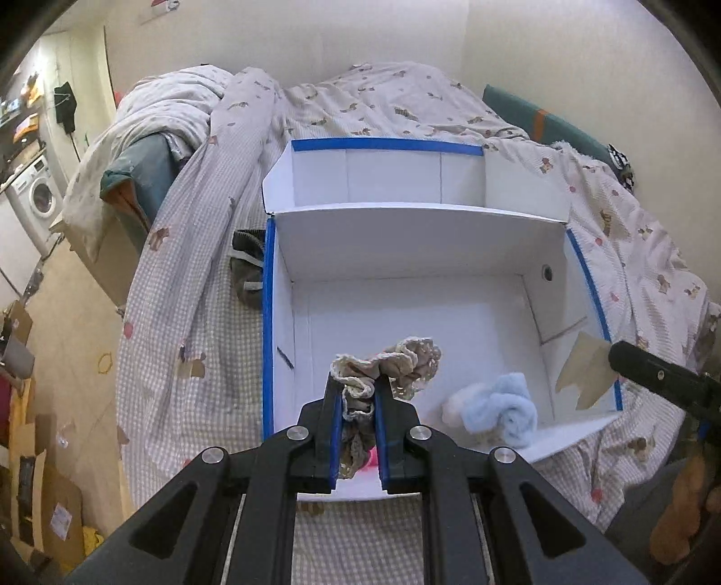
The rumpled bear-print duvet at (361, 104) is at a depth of 34.2 in.
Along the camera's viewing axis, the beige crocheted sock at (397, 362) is 4.4 in out.
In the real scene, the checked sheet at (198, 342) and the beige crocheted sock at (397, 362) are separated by 12.0 in, point to point.
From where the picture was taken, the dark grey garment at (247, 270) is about 14.4 in away.
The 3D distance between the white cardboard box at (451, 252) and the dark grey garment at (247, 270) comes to 10.7 in.
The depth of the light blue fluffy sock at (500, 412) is 8.3 in.
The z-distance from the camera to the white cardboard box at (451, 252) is 12.0 in.
